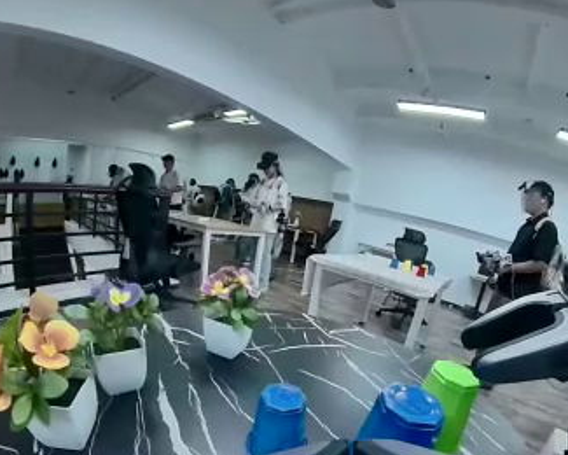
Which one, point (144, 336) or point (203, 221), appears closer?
point (144, 336)

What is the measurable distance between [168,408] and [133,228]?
1.867 m

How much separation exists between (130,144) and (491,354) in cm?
592.6

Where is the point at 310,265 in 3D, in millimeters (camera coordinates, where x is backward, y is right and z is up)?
(-1737, 168, -241)

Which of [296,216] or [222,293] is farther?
[296,216]

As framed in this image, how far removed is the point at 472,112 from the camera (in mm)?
2898

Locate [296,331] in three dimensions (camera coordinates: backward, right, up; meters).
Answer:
(-0.577, 0.022, -0.235)

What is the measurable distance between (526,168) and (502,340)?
4.776m

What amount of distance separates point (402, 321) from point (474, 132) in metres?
3.357

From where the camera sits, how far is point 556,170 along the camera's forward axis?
2.936 meters

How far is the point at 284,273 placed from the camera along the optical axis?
13.932 ft

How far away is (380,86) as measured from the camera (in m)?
3.887

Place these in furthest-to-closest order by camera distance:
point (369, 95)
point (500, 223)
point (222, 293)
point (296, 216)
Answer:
point (296, 216) → point (369, 95) → point (500, 223) → point (222, 293)

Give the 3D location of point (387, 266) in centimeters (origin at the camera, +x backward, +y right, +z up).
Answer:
(-182.4, 74.4, -26.3)

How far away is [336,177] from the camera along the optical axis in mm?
5206

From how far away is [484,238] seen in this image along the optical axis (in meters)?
3.499

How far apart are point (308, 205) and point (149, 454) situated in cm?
532.5

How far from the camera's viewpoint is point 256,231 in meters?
2.971

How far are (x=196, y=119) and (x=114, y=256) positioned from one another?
3.717 m

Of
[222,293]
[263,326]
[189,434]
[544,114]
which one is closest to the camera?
[189,434]

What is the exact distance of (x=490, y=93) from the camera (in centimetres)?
290.4

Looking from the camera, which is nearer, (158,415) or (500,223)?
(158,415)

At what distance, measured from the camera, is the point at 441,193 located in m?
4.035
